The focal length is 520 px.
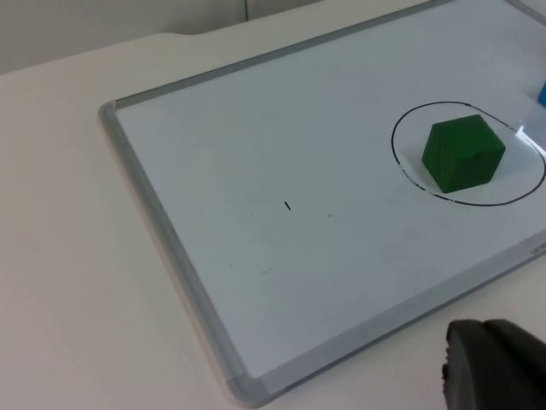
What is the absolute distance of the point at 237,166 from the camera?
1.790ft

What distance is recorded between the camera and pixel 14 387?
0.395 metres

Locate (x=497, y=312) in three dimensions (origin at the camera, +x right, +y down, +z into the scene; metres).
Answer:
(0.181, 0.080, 0.433)

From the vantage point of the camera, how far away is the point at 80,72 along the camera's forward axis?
26.03 inches

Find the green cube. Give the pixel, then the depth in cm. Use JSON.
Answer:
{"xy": [462, 153], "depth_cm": 48.2}

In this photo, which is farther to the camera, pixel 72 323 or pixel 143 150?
pixel 143 150

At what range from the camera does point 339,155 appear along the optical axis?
0.553 meters

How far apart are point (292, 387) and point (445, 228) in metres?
0.208

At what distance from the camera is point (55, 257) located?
0.474m

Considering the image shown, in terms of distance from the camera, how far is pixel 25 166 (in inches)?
21.69

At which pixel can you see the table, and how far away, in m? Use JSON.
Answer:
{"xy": [69, 257], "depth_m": 0.474}

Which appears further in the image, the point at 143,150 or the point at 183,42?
the point at 183,42

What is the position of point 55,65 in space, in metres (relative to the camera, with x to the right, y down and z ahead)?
(-0.282, -0.189, 0.672)

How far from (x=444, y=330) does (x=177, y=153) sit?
0.319m

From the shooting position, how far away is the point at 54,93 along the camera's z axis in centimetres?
63.3

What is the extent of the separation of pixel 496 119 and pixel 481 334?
1.756 ft

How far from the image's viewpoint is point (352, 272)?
457mm

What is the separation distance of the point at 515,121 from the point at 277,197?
284 mm

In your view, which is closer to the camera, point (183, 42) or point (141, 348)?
point (141, 348)
